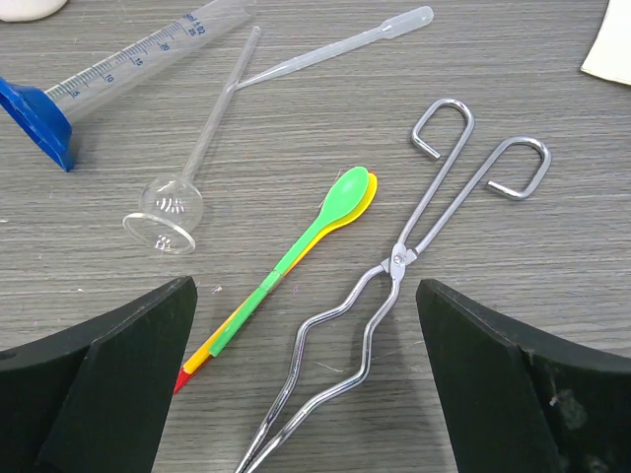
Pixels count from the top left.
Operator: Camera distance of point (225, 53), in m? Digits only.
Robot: 0.264
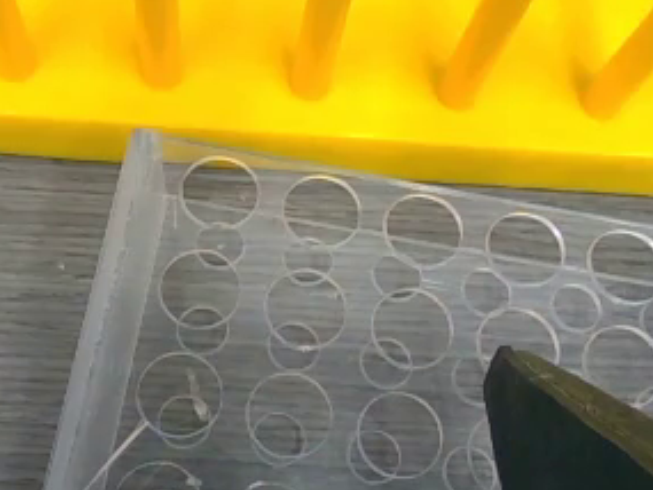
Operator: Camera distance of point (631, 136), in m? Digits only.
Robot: 0.201
